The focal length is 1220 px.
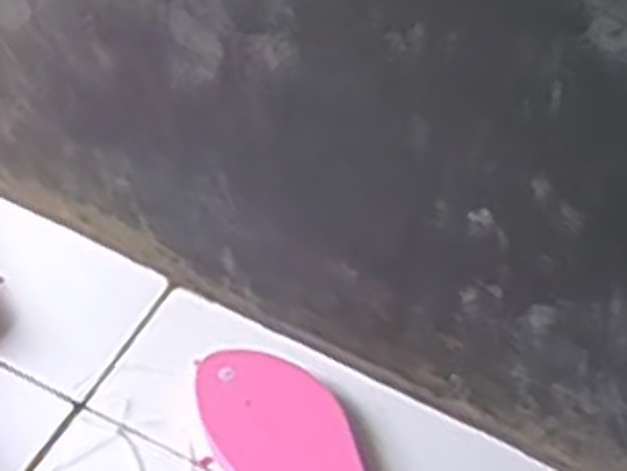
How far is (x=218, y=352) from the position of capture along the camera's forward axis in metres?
0.919

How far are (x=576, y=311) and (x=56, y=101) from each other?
40.8 centimetres

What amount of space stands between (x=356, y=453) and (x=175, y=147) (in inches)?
10.06

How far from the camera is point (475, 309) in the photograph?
84.0cm

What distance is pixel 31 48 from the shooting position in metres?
0.885

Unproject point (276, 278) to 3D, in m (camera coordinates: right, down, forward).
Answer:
(-0.028, 0.032, 0.918)

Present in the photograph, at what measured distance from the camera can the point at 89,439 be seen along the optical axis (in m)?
0.882

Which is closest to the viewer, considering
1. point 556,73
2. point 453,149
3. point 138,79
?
point 556,73

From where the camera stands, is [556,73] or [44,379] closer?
[556,73]

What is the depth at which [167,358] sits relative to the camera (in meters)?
0.931

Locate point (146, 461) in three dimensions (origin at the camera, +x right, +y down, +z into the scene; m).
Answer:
(-0.120, 0.163, 0.873)

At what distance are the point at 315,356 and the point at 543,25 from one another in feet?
1.154

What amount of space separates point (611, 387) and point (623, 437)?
4.6 cm

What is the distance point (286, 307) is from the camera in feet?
3.053

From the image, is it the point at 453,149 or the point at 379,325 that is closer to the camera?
the point at 453,149

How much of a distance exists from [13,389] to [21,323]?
61 mm

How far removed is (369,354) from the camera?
91.9 cm

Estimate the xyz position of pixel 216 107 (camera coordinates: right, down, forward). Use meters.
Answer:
(-0.066, -0.087, 0.833)

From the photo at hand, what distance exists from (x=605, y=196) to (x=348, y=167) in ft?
0.560

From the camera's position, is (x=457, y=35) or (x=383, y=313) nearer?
(x=457, y=35)

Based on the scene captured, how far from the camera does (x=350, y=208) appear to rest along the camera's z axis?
83.4cm

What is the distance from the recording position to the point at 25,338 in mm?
936

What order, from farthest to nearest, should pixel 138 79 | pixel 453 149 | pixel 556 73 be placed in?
pixel 138 79, pixel 453 149, pixel 556 73
